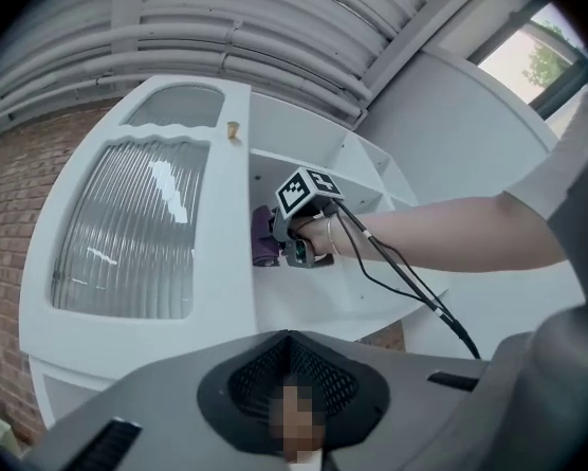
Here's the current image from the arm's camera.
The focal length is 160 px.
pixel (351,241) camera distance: 0.215 m
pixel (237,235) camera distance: 0.170 m
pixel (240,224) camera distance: 0.176 m
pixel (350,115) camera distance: 1.080 m
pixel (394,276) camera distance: 0.385 m
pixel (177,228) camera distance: 0.152 m
